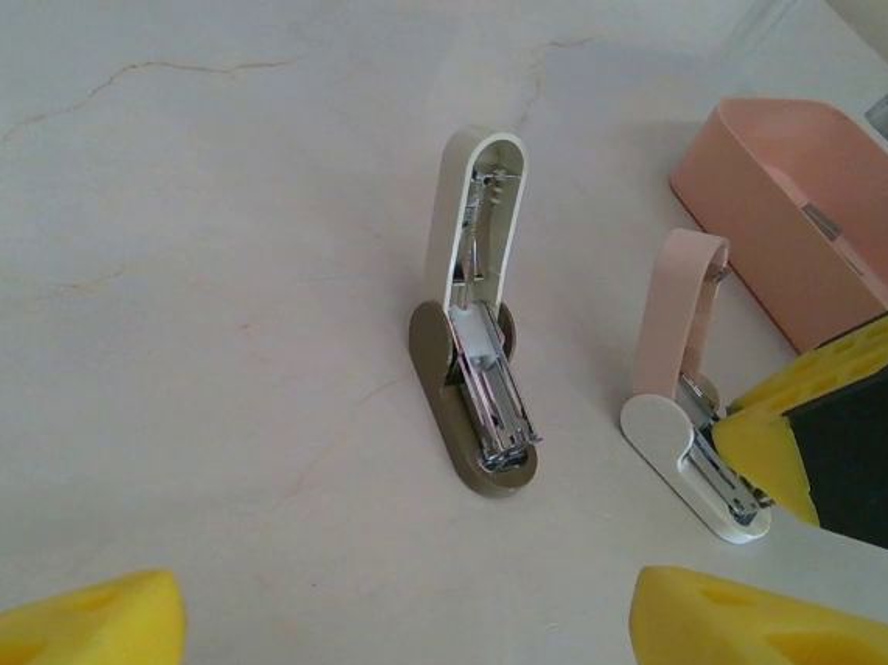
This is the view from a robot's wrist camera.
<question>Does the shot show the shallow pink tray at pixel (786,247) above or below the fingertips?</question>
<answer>above</answer>
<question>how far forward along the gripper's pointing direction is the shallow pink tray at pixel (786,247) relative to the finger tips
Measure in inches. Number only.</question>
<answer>8.2</answer>
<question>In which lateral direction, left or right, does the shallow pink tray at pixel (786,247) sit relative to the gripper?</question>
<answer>right</answer>
